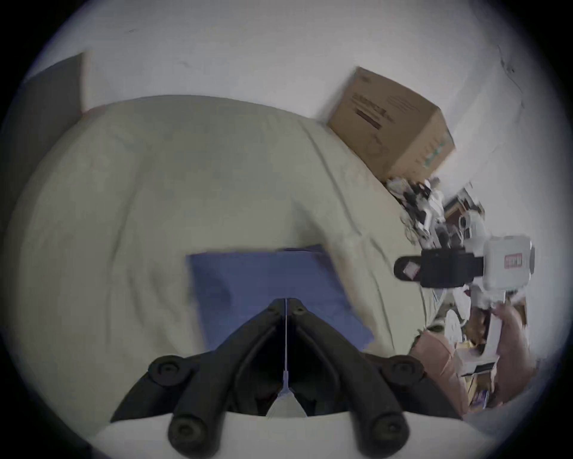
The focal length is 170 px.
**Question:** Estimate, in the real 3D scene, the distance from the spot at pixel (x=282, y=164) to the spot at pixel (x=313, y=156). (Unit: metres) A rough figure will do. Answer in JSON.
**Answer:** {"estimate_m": 0.18}

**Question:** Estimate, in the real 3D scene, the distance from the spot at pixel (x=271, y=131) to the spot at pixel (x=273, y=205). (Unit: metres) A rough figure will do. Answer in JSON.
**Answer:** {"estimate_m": 0.39}

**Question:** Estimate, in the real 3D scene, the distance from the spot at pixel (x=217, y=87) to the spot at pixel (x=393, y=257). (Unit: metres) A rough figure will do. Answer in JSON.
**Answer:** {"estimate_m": 1.04}

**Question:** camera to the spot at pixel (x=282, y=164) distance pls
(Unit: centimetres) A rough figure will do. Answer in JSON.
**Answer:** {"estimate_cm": 44}

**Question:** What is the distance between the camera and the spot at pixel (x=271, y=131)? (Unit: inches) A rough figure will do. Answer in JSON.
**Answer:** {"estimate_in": 22}

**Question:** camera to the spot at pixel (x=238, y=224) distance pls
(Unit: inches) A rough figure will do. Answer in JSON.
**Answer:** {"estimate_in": 11}

